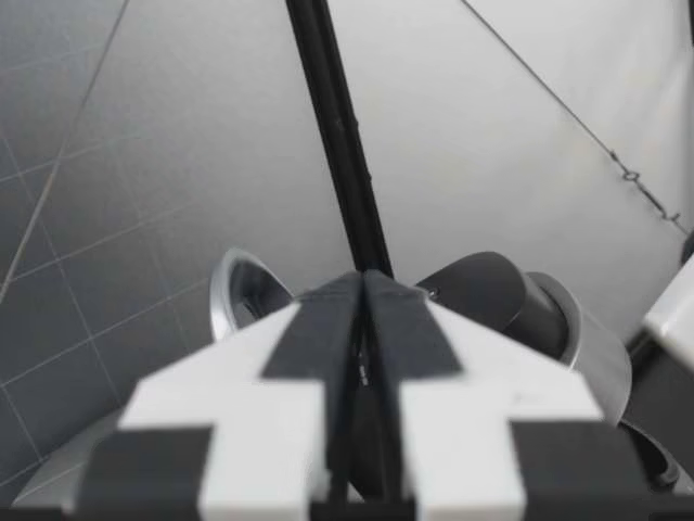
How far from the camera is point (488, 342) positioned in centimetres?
8.1

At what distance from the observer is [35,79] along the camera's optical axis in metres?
0.347

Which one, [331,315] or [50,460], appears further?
[50,460]

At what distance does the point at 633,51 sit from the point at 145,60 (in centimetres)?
53.3

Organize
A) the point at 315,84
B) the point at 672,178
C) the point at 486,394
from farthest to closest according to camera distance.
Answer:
1. the point at 672,178
2. the point at 315,84
3. the point at 486,394

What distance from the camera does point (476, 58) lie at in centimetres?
56.8

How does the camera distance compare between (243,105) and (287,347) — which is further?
(243,105)

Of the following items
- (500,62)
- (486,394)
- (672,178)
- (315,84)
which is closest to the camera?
(486,394)

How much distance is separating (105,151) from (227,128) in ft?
0.251

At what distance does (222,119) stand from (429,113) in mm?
184

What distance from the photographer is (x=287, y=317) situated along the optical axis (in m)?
0.091

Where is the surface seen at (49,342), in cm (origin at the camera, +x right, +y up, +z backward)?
(-16.8, -4.6, -36.4)

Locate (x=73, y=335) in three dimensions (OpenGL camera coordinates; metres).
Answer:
(-0.159, -0.043, -0.372)

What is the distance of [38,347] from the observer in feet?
1.184

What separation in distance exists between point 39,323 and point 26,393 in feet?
0.121

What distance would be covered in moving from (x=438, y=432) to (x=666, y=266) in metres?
0.843

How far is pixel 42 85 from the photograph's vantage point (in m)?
0.350

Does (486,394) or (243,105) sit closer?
(486,394)

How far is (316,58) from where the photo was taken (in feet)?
1.477

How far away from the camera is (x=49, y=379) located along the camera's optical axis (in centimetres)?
36.6

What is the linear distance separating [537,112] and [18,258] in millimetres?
453

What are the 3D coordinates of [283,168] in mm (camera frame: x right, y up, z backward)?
(-55, 57, -452)

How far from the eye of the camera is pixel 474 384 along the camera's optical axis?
6.8 cm
